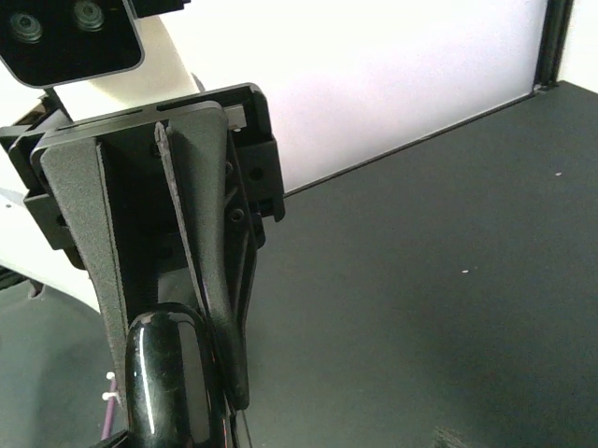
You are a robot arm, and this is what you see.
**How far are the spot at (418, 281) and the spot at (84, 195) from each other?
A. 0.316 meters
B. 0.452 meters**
B

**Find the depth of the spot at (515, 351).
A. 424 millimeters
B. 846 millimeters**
A

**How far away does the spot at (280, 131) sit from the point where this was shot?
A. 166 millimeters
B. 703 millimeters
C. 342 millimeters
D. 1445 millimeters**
B

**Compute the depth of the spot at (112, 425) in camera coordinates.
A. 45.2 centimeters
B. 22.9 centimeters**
A

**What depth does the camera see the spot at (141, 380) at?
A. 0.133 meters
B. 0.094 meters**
B

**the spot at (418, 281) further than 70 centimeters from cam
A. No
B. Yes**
A

